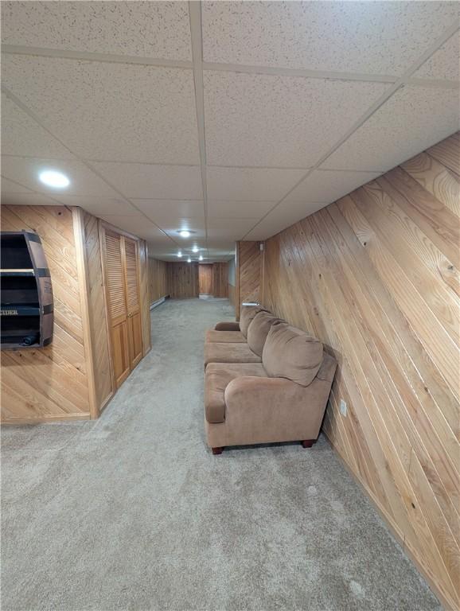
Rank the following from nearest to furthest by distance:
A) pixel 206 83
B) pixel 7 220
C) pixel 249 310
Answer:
pixel 206 83, pixel 7 220, pixel 249 310

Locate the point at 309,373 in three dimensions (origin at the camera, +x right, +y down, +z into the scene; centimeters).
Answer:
(65, 56, 188)

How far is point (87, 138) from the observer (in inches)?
40.2

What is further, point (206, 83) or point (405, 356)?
point (405, 356)

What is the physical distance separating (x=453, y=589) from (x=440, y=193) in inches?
72.7

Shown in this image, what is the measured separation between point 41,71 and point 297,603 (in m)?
2.32

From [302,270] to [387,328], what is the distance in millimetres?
1363

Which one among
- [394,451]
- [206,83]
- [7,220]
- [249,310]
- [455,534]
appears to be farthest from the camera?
[249,310]

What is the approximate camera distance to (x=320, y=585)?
1.13 m

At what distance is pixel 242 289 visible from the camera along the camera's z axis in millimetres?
4953

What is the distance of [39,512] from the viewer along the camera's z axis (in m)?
1.45

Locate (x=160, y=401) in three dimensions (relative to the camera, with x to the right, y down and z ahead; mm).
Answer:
(-839, 1155, 2754)

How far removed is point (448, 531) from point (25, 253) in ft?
11.1

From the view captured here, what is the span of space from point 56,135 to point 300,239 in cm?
236

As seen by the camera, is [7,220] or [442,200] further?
[7,220]

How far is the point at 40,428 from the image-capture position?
2262mm

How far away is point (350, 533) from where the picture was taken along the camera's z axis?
136cm

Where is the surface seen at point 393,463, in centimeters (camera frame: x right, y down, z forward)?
(99, 95, 138)

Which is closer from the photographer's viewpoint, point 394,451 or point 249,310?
point 394,451

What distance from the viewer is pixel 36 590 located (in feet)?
3.60

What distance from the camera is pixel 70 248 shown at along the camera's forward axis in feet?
7.18

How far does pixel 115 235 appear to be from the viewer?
3.02 metres

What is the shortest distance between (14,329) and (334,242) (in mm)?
3042
